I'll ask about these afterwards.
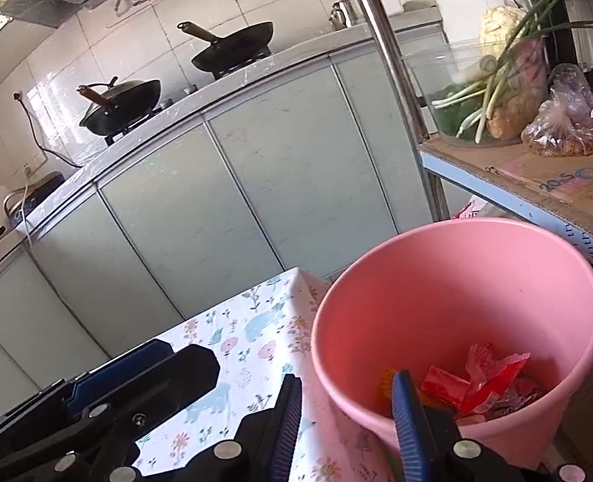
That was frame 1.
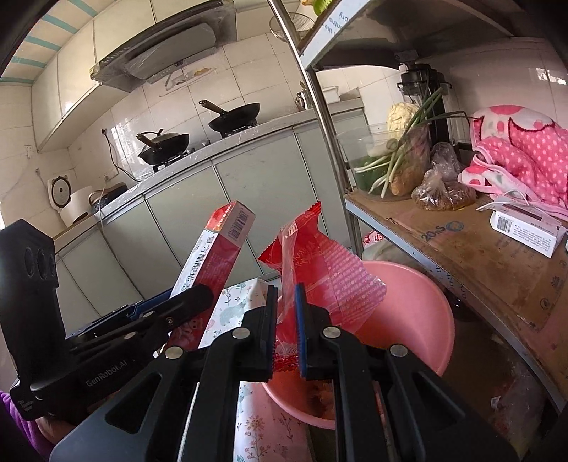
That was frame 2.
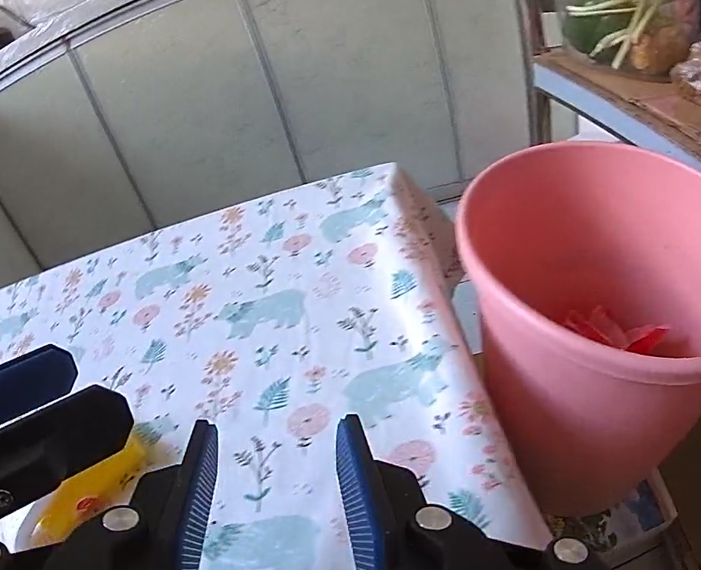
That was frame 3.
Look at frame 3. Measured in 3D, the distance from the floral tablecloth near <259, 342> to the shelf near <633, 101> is 42.5 centimeters.
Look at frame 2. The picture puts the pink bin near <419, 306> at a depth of 23.5 centimeters.
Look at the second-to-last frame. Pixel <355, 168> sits 44.6 centimeters from the camera.
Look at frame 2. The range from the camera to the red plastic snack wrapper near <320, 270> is 15.7 centimeters.
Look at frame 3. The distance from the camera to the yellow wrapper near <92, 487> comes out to 20.9 centimeters.
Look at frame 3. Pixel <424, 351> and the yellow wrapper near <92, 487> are 19.8 centimeters apart.
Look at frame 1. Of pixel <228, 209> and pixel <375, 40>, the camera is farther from pixel <228, 209>.
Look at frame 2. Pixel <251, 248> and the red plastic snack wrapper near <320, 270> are 96.1 centimeters apart.
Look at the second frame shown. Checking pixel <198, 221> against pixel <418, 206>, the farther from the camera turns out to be pixel <198, 221>.
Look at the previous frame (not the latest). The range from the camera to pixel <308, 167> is 98.0 centimeters.
